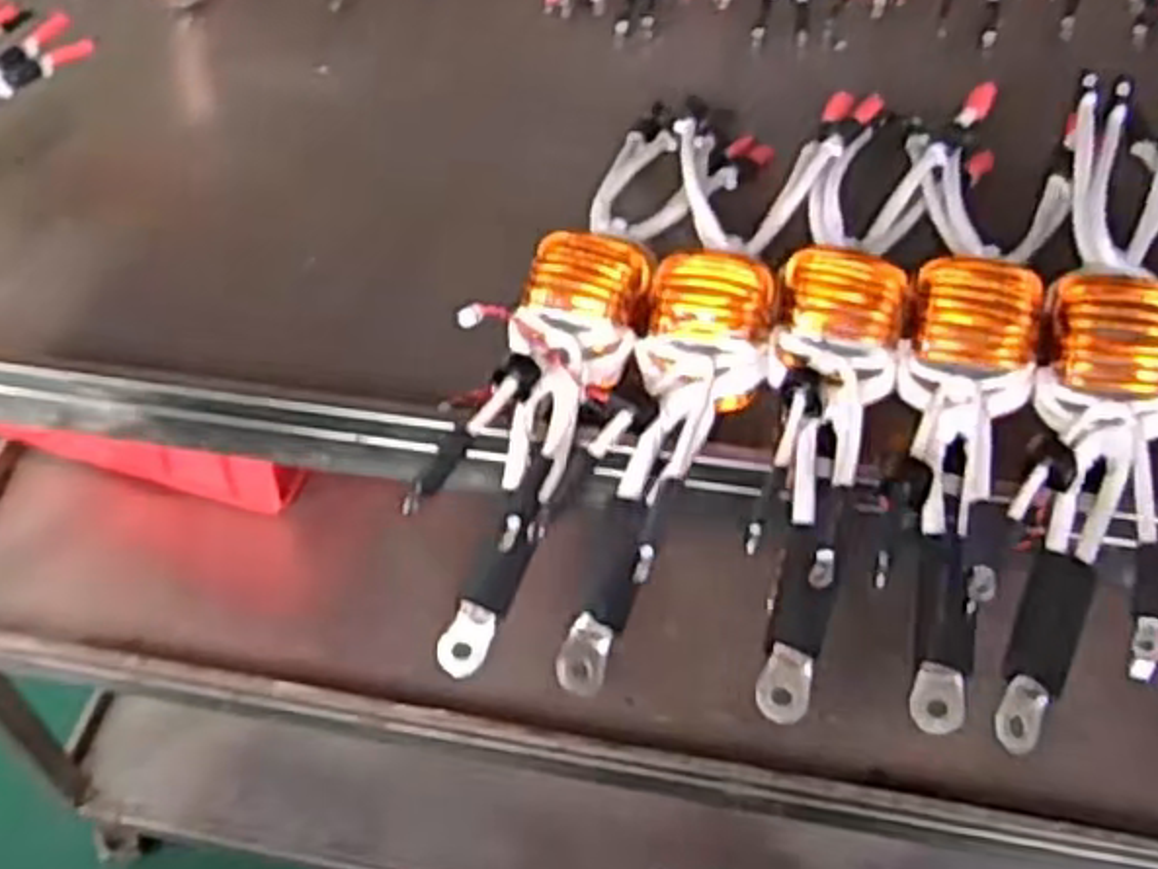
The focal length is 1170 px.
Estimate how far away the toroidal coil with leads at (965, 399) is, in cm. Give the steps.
Endpoints: (990, 84), (941, 736)
Physical span ~ 35.2 cm
Span in pixels = sqrt((990 - 941)**2 + (736 - 84)**2) = 654 px
Depth = focal length * physical span / span in pixels = 1170 * 35.2 / 654 = 63.0 cm
